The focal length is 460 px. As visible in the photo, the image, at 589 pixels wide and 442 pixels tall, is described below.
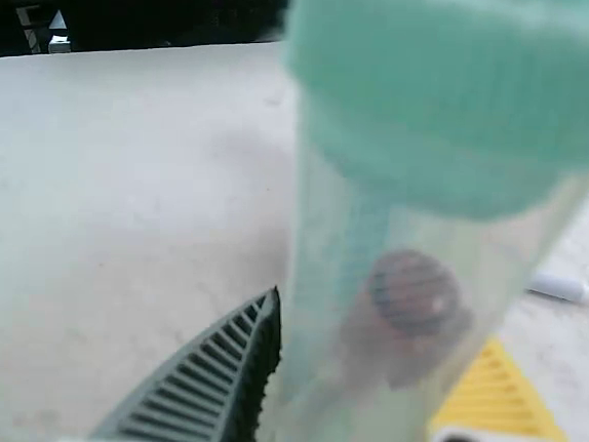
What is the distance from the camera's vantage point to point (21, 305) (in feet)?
0.818

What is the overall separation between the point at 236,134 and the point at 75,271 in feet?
0.505

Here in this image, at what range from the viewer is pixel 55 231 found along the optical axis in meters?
0.284

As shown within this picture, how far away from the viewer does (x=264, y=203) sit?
31.1 centimetres

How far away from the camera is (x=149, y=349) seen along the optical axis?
23.7 cm

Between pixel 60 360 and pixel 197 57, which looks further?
pixel 197 57

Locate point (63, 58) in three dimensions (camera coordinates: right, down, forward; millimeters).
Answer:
(-203, -142, 413)

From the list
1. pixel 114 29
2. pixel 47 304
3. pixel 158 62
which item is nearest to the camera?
pixel 47 304

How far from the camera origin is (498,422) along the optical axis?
0.314ft

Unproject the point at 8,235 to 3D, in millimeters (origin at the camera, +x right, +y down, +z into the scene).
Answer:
(-168, 8, 279)

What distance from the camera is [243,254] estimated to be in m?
0.280

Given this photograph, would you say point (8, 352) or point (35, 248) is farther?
point (35, 248)

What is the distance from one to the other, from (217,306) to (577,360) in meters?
0.197

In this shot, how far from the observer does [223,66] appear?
42.5 centimetres

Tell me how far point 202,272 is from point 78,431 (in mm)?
98

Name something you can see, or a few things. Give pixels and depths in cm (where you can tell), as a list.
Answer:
- pouch (410, 233)
- white pen (563, 289): 26.8 cm

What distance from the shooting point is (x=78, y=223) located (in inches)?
11.39

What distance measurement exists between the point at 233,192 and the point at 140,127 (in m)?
0.100
